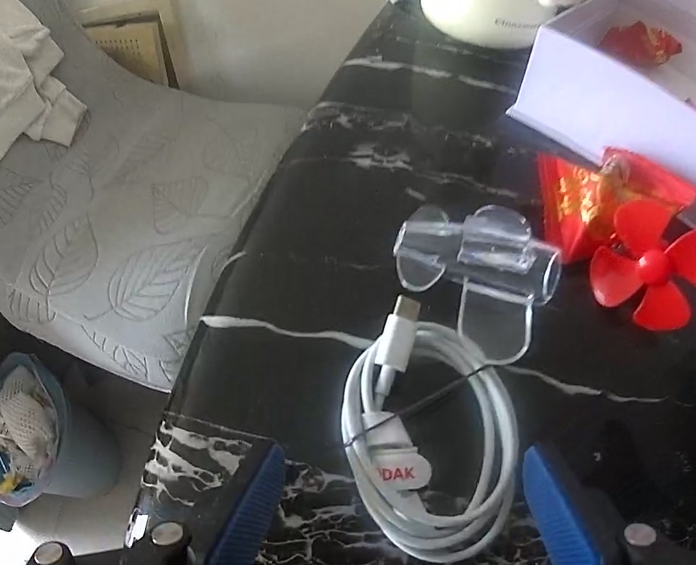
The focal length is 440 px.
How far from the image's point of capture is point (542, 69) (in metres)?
0.192

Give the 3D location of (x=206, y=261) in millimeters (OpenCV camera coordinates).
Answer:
(-177, -29, 531)

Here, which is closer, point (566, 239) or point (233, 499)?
point (233, 499)

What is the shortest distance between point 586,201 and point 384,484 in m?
0.132

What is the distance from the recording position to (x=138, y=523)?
0.122 metres

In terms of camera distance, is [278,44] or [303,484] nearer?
[303,484]

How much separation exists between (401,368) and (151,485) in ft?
0.312

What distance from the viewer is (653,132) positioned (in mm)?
168

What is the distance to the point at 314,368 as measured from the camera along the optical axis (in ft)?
0.489

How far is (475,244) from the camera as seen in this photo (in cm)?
14.6

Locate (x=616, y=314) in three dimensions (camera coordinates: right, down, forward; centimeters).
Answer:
(10.9, 1.1, 15.6)

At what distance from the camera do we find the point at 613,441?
12.8 centimetres

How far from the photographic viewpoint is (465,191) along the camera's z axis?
192 millimetres

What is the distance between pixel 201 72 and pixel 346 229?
2.488ft

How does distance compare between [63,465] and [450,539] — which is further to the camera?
[63,465]

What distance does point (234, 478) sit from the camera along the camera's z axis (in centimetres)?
9.3

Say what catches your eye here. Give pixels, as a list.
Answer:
- white cable (432, 431)

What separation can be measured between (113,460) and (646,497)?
3.137ft
